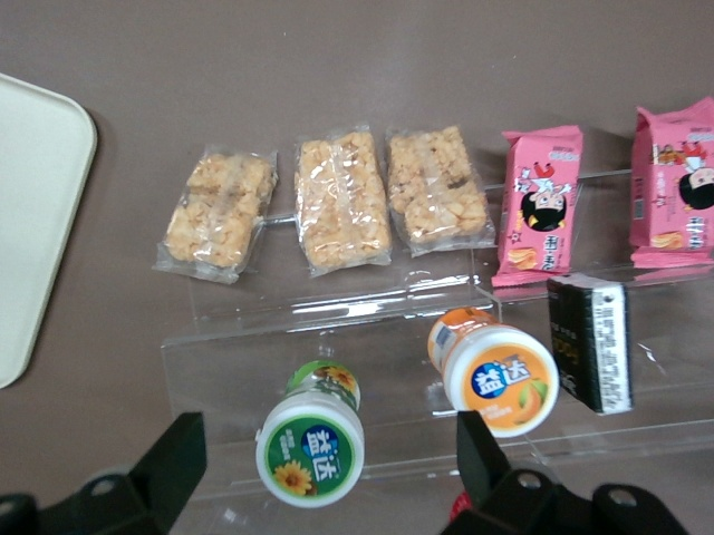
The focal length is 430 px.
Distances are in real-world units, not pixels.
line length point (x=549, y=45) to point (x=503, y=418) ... 32.2 cm
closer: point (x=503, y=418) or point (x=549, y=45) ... point (x=503, y=418)
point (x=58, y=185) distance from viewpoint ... 37.1 cm
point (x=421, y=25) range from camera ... 36.7 cm
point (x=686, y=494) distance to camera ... 38.6 cm
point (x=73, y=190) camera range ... 37.1 cm
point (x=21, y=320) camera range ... 37.8 cm
